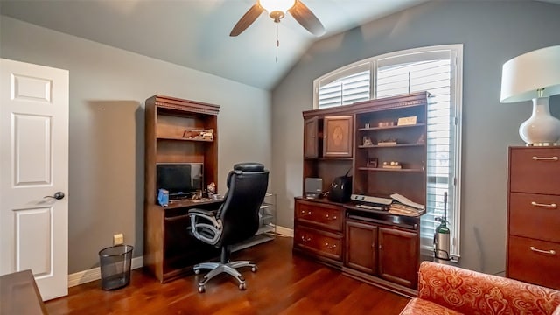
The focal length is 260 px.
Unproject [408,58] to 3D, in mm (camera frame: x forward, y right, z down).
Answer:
(2982, 1481, -1147)

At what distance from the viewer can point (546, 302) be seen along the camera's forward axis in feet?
4.04

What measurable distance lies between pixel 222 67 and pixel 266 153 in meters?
1.55

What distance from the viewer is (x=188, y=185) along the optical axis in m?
3.24

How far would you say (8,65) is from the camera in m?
2.04

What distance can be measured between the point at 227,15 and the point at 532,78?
2.77m

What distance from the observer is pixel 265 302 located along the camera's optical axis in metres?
2.28

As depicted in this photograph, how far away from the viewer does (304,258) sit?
325cm

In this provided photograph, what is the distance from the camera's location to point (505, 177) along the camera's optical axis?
238 centimetres

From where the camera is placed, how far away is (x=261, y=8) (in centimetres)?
208

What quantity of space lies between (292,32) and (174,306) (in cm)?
340

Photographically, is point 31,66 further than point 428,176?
No

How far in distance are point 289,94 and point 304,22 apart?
203cm

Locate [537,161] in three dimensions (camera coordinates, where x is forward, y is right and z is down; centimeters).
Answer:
(170, 170, 3)

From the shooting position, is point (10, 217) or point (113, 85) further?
point (113, 85)

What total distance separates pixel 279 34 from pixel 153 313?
132 inches

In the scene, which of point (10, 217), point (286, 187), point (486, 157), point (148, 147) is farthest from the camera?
point (286, 187)

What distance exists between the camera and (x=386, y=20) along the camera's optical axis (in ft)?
10.3

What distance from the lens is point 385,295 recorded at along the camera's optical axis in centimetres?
242

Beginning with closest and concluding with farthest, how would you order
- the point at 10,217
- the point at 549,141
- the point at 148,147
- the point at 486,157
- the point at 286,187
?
the point at 549,141 < the point at 10,217 < the point at 486,157 < the point at 148,147 < the point at 286,187

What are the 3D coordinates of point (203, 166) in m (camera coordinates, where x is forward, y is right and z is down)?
(3.46, -1.03, 0.12)

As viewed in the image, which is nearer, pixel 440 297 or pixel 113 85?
pixel 440 297

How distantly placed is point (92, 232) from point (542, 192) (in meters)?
3.79
